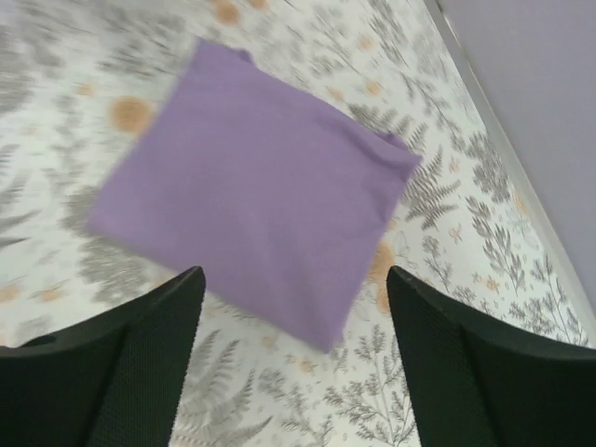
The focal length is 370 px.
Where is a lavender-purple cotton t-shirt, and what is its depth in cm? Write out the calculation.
Location: (253, 183)
Opposite edges: (149, 130), (374, 250)
Size in pixels = √((374 - 149)² + (250 - 130)²) = 255 px
Actual size ≈ 25.5 cm
Distance = focal length · actual size / size in pixels = 370 · 25.5 / 255 = 37.0 cm
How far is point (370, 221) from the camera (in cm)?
36.8
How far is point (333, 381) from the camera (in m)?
0.33
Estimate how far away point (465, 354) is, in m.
0.08
